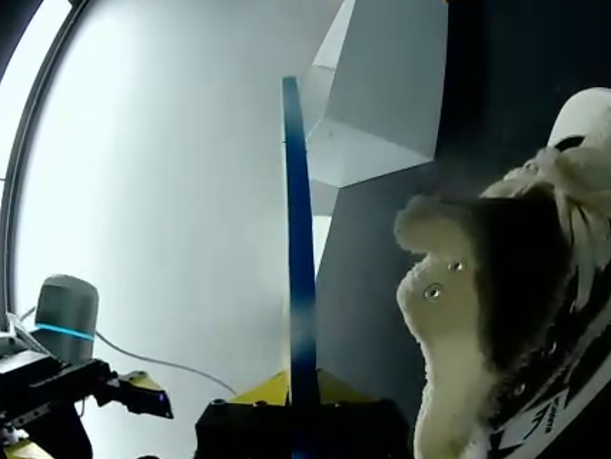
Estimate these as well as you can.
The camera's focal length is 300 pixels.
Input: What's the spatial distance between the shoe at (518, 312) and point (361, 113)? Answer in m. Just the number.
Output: 0.286
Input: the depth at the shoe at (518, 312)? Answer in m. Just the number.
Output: 0.070
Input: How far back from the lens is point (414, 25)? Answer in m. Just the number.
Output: 0.322
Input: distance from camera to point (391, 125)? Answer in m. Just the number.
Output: 0.321
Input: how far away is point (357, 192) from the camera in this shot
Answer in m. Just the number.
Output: 0.575
